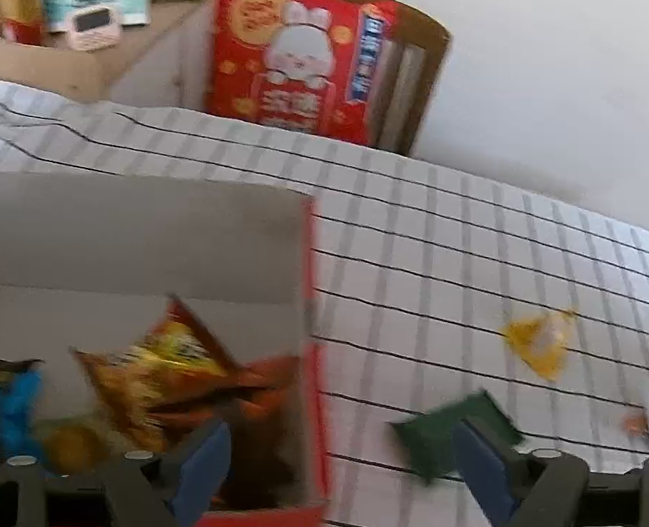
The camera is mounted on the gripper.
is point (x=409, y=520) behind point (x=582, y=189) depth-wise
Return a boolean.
false
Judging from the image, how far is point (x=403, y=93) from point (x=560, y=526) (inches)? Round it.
43 in
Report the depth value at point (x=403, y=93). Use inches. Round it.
43 in
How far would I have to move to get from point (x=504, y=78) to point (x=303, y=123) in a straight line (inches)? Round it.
18 in
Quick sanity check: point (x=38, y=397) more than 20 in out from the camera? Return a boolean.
false
